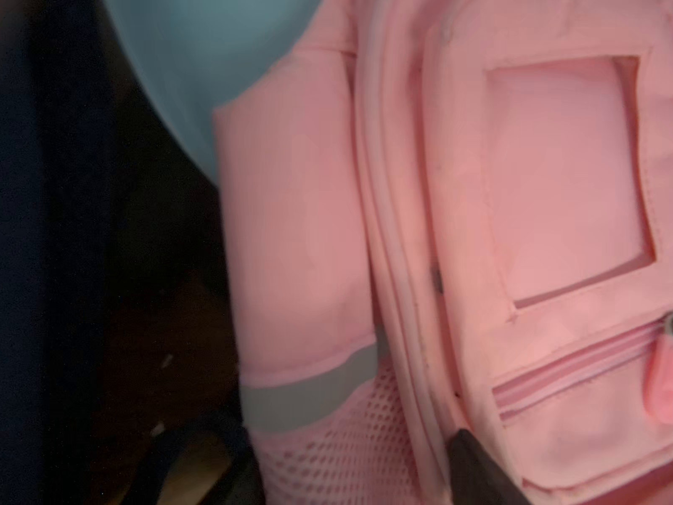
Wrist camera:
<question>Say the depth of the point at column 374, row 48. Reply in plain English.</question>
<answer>The depth of the point at column 374, row 48 is 7.2 centimetres.</answer>
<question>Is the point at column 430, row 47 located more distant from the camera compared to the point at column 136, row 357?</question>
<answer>Nope</answer>
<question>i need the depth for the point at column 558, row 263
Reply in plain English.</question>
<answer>Relative to the camera, the point at column 558, row 263 sits at a depth of 9.5 centimetres.</answer>
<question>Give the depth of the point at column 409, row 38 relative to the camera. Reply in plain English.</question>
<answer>The camera sees the point at column 409, row 38 at a depth of 7.5 centimetres.</answer>
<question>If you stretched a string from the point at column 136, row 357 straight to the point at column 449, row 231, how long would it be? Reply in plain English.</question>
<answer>Measured in 3D, the distance from the point at column 136, row 357 to the point at column 449, row 231 is 12.2 centimetres.</answer>
